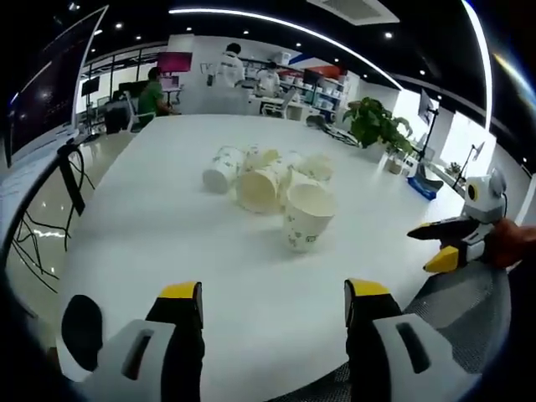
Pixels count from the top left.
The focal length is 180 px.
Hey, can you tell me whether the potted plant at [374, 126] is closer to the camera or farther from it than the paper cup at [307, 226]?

farther

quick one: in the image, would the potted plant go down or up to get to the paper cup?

down

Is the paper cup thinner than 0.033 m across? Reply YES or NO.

NO.

